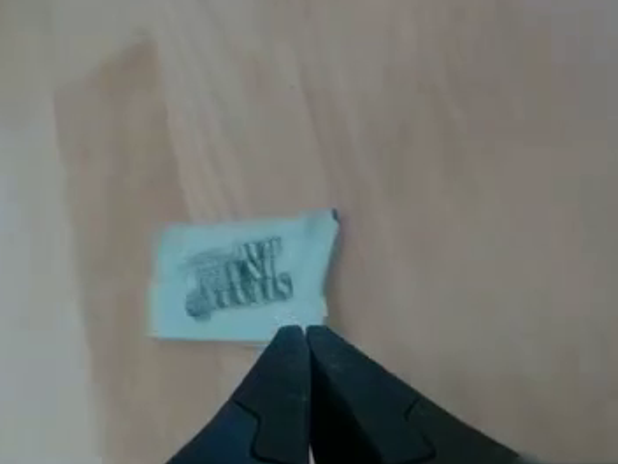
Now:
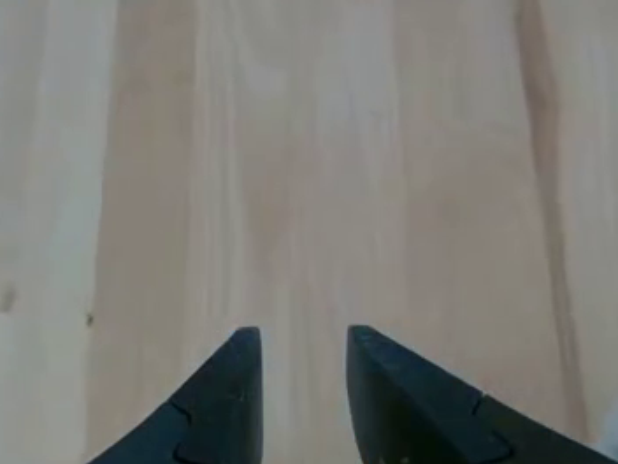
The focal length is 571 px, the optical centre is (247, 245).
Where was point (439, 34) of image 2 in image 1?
out of view
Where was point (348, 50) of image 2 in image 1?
[524, 343]
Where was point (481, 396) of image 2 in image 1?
on the gripper
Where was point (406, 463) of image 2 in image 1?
on the gripper
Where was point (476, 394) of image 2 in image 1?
on the gripper
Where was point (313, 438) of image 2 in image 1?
out of view
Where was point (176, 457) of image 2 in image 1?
on the gripper
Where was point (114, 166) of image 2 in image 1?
out of view
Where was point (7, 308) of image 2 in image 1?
out of view
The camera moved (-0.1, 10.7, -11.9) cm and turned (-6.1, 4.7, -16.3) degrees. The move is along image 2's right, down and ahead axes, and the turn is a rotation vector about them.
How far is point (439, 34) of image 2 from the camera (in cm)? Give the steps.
In image 1: out of view, so can't triangulate
Depth by eye ~ 23.4 cm
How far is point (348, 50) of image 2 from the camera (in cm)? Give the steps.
In image 1: (524, 343)
Lens distortion: small
With the camera's turn undone = (524, 343) rotated by (6.1, -4.7, 16.3) degrees = (436, 343)
Parallax in y = 343 - 50 = 293 px
Pixels from centre = 343 - 245 = 98 px
Depth = (focal length * move down - pixels from centre * move ahead) / parallax = (571 * 10.7 - 98 * (-11.9)) / 293 = (6109.7 - (-1166.2)) / 293 = 7275.9 / 293 = 24.8 cm
